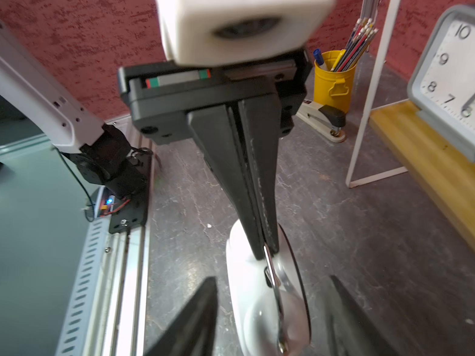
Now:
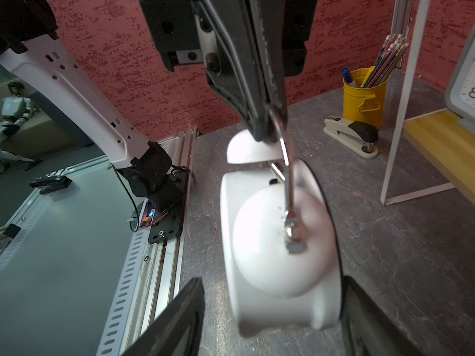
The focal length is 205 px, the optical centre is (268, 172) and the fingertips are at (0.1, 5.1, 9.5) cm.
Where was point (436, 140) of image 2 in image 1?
[397, 130]
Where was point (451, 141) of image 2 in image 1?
[409, 131]
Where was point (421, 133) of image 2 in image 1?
[384, 122]
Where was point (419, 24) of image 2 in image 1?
[391, 15]
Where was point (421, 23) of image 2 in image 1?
[393, 14]
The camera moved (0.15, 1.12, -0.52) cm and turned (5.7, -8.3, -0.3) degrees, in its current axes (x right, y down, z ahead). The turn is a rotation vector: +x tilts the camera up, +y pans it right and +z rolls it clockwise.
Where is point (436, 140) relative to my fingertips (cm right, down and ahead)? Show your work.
Match in image 1: (397, 130)
Lens distortion: small
Without the rotation = (397, 130) rotated by (-5.7, 8.3, 0.3) degrees = (441, 148)
Shift in y = 148 - 140 = 8 px, too small to triangulate
Depth ≈ 23.4 cm
Right of the camera ≈ 19.2 cm
Down from the camera ≈ -3.4 cm
Offset = (right, down, depth) - fingertips = (19.2, -3.4, 23.4) - (0.1, 5.1, 9.5) = (19.1, -8.5, 13.9) cm
Is that point where the fingertips would close? no
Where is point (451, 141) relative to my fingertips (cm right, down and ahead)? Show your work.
Match in image 1: (409, 131)
Lens distortion: small
Without the rotation = (409, 131) rotated by (-5.7, 8.3, 0.3) degrees = (455, 149)
Shift in y = 149 - 141 = 8 px, too small to triangulate
Depth ≈ 22.8 cm
Right of the camera ≈ 20.4 cm
Down from the camera ≈ -3.3 cm
Offset = (right, down, depth) - fingertips = (20.4, -3.3, 22.8) - (0.1, 5.1, 9.5) = (20.3, -8.4, 13.3) cm
Is that point where the fingertips would close? no
